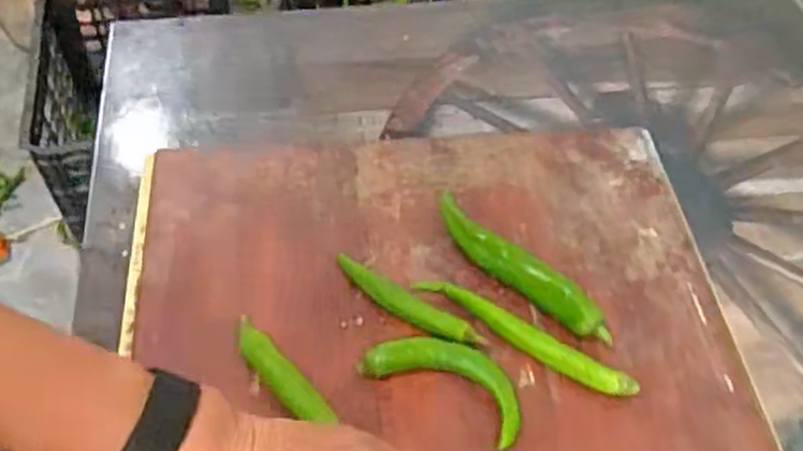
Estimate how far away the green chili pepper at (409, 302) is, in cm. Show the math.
Opposite edges: (335, 259), (487, 344)
Real size: about 11.6 cm
Size in the image = sqrt((487 - 335)^2 + (344 - 259)^2) = 174 px
Focal length: about 790 px
Distance = focal length * real size / size in the image = 790 * 11.6 / 174 = 52.7 cm
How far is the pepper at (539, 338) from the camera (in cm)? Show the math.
Opposite edges: (420, 281), (634, 395)
Real size: about 15.8 cm
Size in the image = sqrt((634 - 420)^2 + (395 - 281)^2) = 242 px
Distance = focal length * real size / size in the image = 790 * 15.8 / 242 = 51.6 cm
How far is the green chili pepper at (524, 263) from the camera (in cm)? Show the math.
Opposite edges: (438, 208), (612, 337)
Real size: about 15.1 cm
Size in the image = sqrt((612 - 438)^2 + (337 - 208)^2) = 217 px
Distance = focal length * real size / size in the image = 790 * 15.1 / 217 = 55.0 cm
